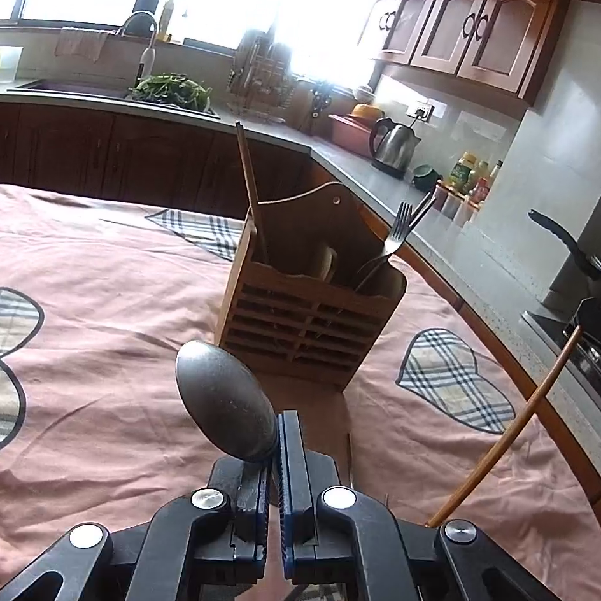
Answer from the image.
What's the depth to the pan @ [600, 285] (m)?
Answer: That's 0.575 m.
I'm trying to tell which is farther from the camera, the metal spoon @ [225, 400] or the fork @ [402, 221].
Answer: That would be the fork.
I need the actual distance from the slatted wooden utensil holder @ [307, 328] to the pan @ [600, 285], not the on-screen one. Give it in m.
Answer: Close to 0.672 m.
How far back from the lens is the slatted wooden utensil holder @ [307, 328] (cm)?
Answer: It's about 35.3 cm away.
